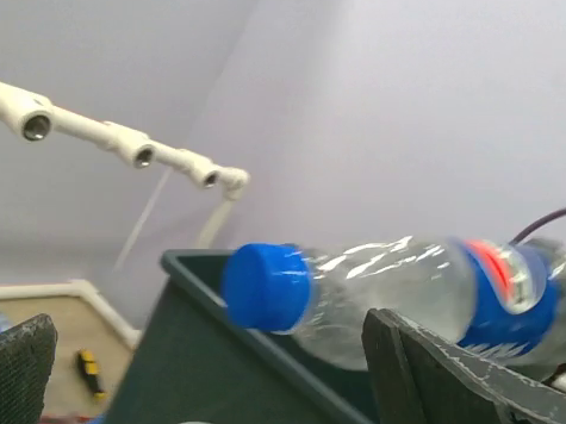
Check whether the cap at column 267, row 276 measures more than 0.01 m from side to side. (Y/N)
Answer:
Y.
Which is further off, the cap at column 267, row 276 or the blue-labelled bottle at column 498, row 295?
Answer:
The blue-labelled bottle.
